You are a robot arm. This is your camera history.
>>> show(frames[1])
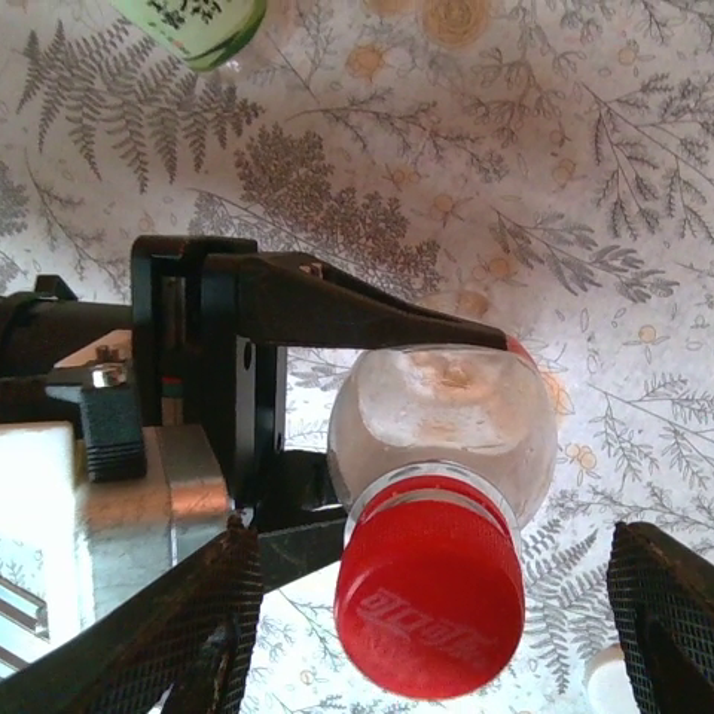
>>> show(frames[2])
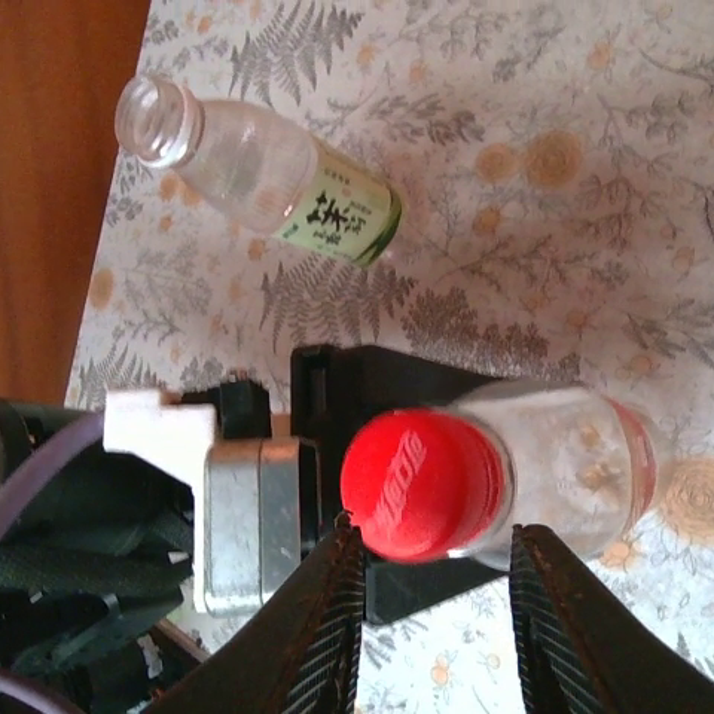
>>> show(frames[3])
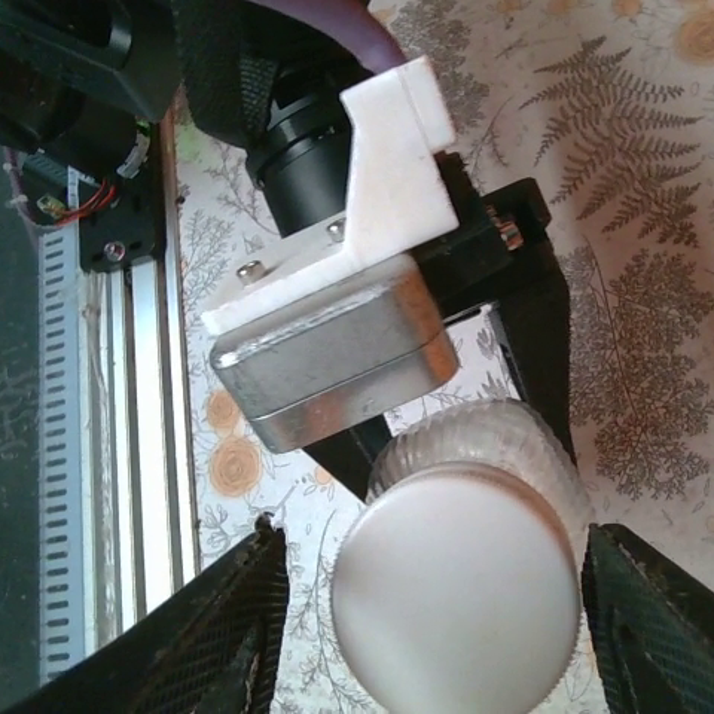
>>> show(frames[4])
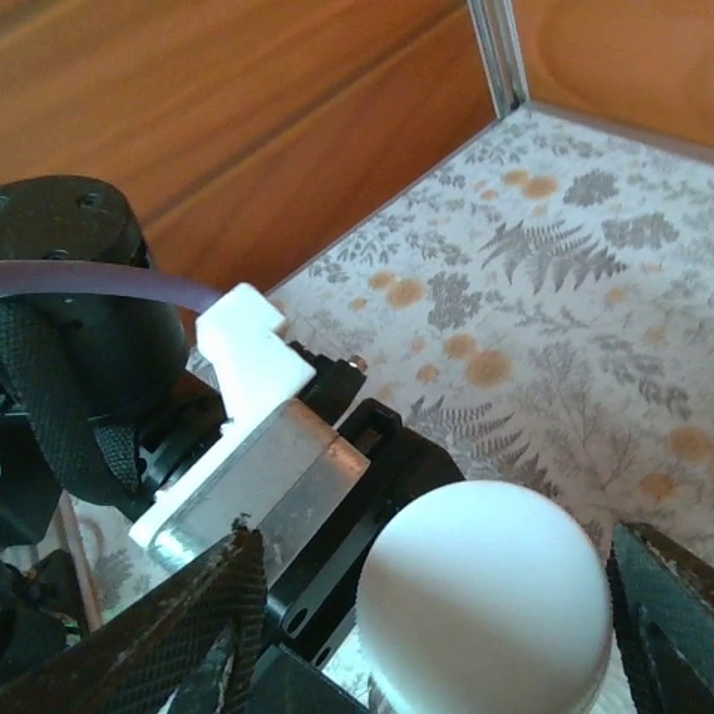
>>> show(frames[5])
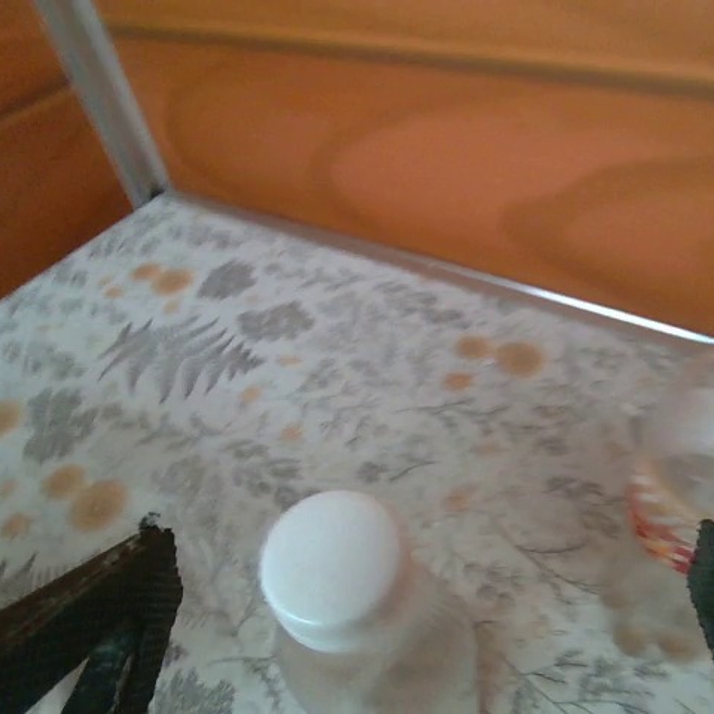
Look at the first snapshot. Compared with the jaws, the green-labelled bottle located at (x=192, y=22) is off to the left.
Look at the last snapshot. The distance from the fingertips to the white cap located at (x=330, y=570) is 0.062 metres.
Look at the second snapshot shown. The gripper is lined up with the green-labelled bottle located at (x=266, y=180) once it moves 0.085 metres left and 0.020 metres up.
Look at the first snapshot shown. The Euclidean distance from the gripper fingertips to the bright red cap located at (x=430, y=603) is 0.008 metres.
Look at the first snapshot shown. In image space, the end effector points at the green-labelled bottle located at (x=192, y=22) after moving up.
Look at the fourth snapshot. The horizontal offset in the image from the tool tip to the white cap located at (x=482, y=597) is 0.007 metres right.
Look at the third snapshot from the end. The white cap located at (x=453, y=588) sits 0.009 metres from the gripper's fingertips.
